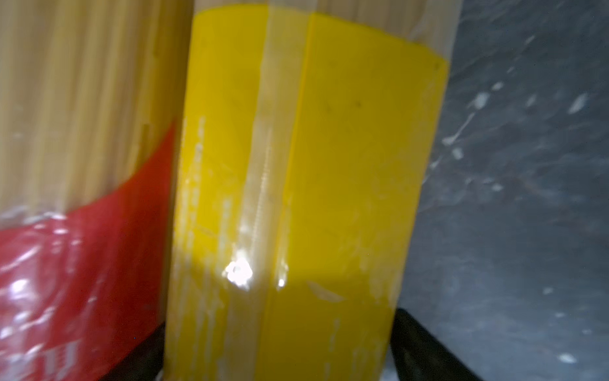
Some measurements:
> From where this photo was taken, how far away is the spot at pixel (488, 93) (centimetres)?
8.8 centimeters
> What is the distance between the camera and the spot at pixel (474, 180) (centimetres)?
9.2 centimeters
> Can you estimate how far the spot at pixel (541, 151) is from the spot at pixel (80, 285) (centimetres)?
16.5 centimeters
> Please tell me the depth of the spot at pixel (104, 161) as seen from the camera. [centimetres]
6.0 centimeters
